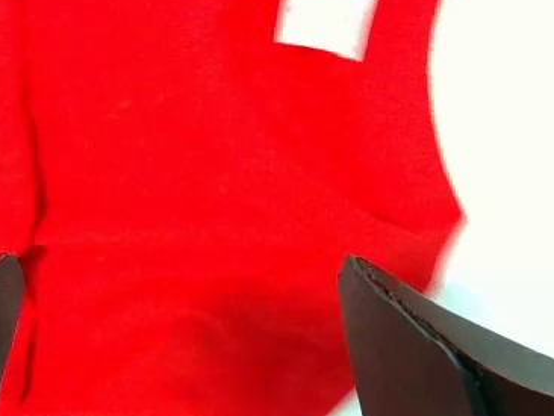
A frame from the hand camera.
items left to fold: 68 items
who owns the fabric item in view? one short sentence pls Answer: I can't tell who owns it from a photo.
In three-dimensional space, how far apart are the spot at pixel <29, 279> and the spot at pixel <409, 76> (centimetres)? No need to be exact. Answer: 19
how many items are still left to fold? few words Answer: 68 items
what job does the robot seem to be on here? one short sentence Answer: It looks like it's handling a piece of fabric, maybe to pick it up or fold it.
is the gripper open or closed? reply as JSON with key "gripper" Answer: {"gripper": "open"}
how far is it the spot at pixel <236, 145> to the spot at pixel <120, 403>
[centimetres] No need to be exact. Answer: 13
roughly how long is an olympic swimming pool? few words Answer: 50 metres
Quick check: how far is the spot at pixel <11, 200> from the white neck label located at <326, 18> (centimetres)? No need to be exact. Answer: 16
